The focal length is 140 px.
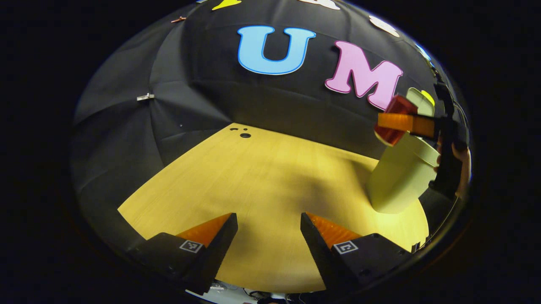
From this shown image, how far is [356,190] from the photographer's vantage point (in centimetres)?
41.5

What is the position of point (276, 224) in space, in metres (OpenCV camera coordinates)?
(0.015, 0.178, 0.276)

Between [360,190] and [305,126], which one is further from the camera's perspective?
[305,126]

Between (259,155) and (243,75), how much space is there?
0.420 metres

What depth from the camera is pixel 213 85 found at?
552 mm

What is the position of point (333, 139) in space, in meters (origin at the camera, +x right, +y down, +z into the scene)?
(0.330, -0.100, 0.644)

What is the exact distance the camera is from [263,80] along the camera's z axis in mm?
511

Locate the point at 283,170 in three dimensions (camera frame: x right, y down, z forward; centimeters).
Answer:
(4.6, 5.3, 46.4)

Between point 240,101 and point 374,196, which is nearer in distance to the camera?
point 374,196

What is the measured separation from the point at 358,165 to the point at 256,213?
1.817 ft

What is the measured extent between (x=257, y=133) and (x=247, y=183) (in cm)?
38.5

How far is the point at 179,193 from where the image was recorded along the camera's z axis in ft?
0.956

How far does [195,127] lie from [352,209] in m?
0.843

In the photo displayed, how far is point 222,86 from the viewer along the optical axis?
21.79 inches

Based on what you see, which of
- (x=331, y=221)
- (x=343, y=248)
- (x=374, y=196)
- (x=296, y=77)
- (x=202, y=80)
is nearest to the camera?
(x=343, y=248)

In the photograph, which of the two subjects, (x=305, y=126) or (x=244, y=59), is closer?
(x=244, y=59)

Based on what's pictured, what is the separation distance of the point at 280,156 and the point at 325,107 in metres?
0.323

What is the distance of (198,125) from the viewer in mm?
666

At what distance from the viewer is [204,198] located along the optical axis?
302 millimetres

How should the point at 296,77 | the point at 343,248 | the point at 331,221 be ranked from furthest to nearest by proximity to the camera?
the point at 296,77 > the point at 331,221 > the point at 343,248

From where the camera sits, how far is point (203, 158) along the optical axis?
44.6cm

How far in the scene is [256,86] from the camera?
537 mm

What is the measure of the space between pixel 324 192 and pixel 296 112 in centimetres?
41.8
